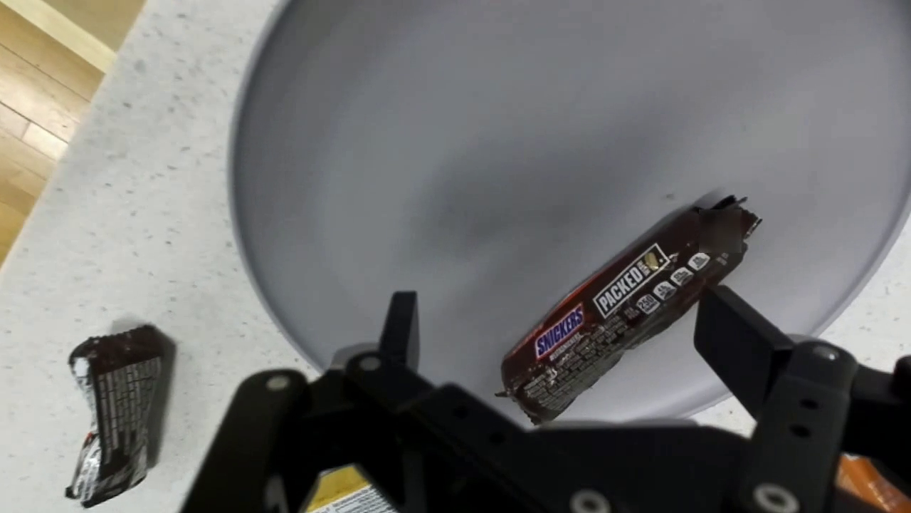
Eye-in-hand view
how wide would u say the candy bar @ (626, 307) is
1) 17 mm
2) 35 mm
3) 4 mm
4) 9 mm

2

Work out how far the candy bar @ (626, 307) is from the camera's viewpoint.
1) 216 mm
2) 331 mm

1

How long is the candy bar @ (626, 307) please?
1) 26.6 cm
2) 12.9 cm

2

